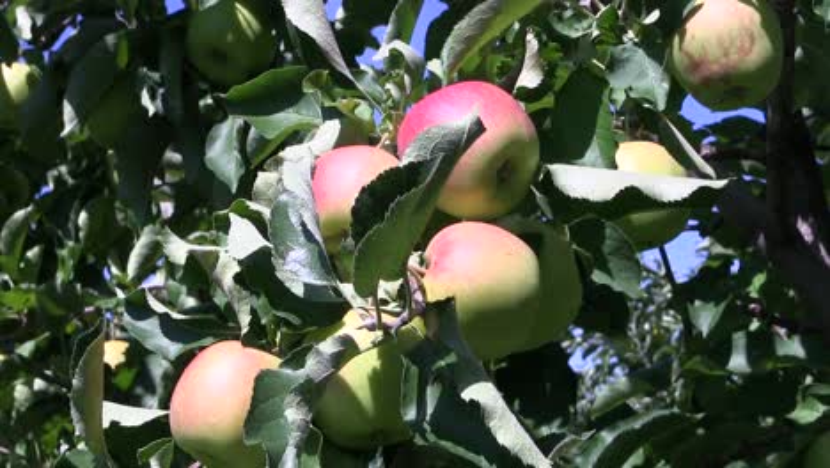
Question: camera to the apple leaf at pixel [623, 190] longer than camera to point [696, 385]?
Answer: No.

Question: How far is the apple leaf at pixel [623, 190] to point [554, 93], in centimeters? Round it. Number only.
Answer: 13

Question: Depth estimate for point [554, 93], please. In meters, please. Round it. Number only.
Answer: 1.21

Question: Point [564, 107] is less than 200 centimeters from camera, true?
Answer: Yes.

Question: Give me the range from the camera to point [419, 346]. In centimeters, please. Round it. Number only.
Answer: 104

